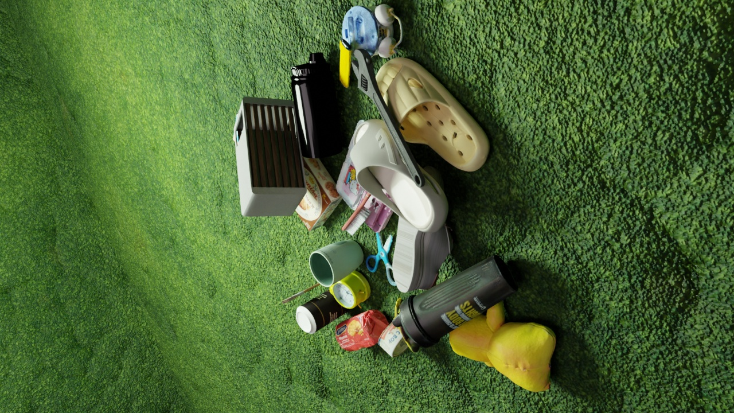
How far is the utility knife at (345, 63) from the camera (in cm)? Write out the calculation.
Opposite edges: (345, 40), (345, 87)
Real size across the line of sight ≈ 8.7 cm
Size in pixels = 87 - 40 = 47 px
Focal length ≈ 530 px
Distance from the camera = focal length × real size / size in pixels = 530 × 8.7 / 47 = 98.1 cm
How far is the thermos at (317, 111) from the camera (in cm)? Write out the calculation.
Opposite edges: (311, 53), (328, 156)
Real size across the line of sight ≈ 21.2 cm
Size in pixels = √((328 - 311)² + (156 - 53)²) = 104 px
Distance from the camera = focal length × real size / size in pixels = 530 × 21.2 / 104 = 108.0 cm
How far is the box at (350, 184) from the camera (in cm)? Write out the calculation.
Opposite edges: (359, 120), (375, 232)
Real size across the line of sight ≈ 22.7 cm
Size in pixels = √((375 - 359)² + (232 - 120)²) = 113 px
Distance from the camera = focal length × real size / size in pixels = 530 × 22.7 / 113 = 106.5 cm
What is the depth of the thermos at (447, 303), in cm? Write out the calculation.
Opposite edges: (402, 333), (508, 267)
Real size across the line of sight ≈ 21.8 cm
Size in pixels = √((508 - 402)² + (333 - 267)²) = 125 px
Distance from the camera = focal length × real size / size in pixels = 530 × 21.8 / 125 = 92.4 cm
